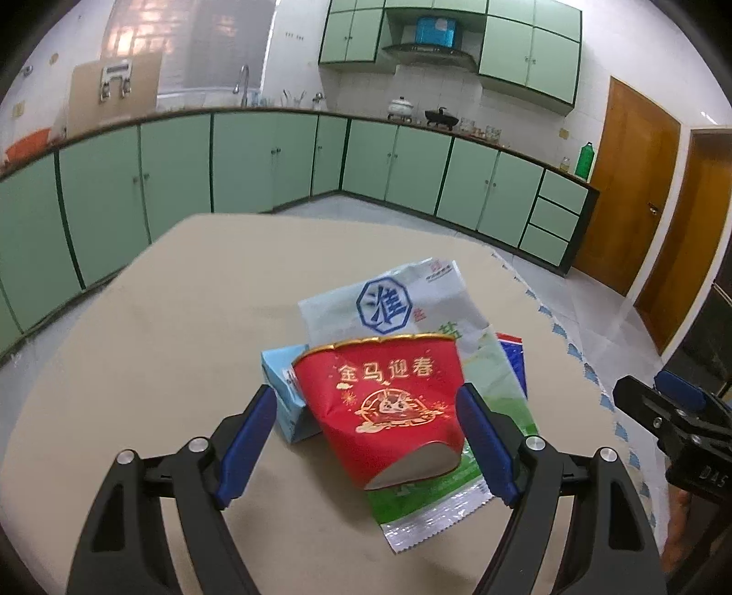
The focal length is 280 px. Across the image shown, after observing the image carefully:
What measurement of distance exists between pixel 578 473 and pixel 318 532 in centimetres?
12.3

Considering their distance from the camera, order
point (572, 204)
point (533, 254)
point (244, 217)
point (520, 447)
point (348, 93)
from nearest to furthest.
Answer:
1. point (520, 447)
2. point (244, 217)
3. point (572, 204)
4. point (533, 254)
5. point (348, 93)

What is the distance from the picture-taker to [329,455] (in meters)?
0.149

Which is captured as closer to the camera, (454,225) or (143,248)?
(143,248)

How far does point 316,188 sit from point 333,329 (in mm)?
2259

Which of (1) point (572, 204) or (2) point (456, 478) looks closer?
(2) point (456, 478)

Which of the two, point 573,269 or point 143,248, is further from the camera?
point 573,269

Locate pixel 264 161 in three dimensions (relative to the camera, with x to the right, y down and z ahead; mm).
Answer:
(-659, -963, 1530)

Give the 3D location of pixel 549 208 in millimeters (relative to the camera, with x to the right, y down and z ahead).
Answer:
(1334, -748, 1633)

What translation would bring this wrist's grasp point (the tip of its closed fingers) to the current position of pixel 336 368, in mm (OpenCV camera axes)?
(-15, -6, 9)

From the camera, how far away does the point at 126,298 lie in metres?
0.218

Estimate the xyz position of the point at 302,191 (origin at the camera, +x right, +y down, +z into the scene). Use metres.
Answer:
(-0.498, -0.931, 2.002)

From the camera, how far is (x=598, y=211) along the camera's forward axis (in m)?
1.749

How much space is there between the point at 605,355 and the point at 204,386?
1.694 metres

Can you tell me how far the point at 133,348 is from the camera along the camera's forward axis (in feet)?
0.571

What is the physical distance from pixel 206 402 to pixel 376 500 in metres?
0.124

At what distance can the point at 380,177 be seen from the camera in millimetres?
2193

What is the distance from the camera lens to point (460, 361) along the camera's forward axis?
6.36 inches

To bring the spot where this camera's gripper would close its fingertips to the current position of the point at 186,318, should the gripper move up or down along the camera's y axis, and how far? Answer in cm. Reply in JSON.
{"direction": "up", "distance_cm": 2.8}

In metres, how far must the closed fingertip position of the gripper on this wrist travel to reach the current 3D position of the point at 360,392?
0.005

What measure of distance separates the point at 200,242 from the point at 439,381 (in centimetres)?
35.5

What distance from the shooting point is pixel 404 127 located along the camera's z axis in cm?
187.1

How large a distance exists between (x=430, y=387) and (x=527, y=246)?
2167 mm

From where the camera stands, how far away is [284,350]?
0.558ft

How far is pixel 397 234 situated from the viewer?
17.15 inches

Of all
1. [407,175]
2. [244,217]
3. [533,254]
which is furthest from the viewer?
[407,175]

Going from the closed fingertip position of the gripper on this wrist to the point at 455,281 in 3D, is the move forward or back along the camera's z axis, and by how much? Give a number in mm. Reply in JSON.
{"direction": "forward", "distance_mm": 42}
